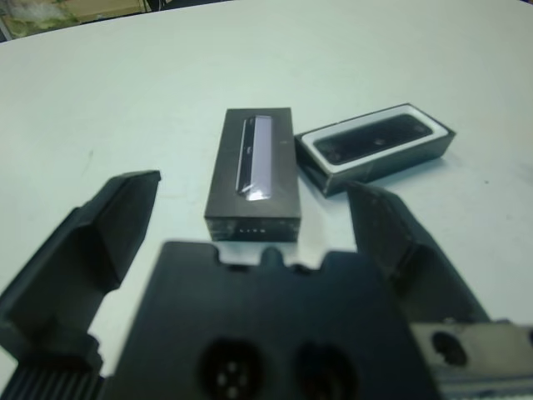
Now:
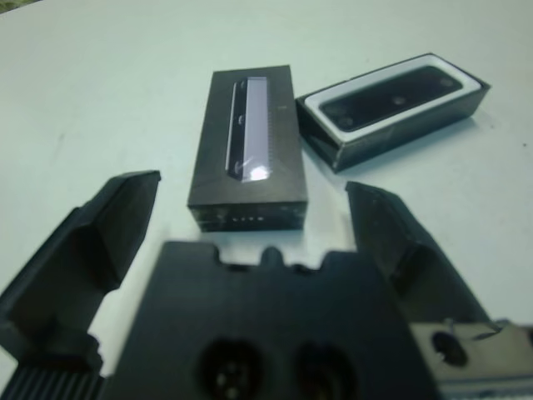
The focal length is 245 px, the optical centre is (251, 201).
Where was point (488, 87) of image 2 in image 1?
[454, 133]
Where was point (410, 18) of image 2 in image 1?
[395, 71]
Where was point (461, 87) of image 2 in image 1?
[432, 132]
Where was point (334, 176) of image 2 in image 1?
[324, 200]
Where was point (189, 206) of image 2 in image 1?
[205, 217]
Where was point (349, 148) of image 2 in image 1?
[336, 178]
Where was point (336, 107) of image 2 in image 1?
[327, 145]
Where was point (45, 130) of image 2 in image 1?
[75, 148]
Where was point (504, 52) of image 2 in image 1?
[476, 102]
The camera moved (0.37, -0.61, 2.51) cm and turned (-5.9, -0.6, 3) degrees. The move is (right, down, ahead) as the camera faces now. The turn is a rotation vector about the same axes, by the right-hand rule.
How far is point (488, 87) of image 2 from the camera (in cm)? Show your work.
Match in image 1: (454, 133)
Lens distortion: too large to triangulate
Estimated depth ~ 13.6 cm
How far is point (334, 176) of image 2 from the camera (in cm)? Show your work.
Match in image 1: (324, 200)
Lens distortion: small
Without the rotation = (324, 200) rotated by (5.9, 0.6, -3) degrees = (326, 171)
Disparity in x = 326 - 334 = -8 px, too small to triangulate
Estimated depth ~ 13.5 cm
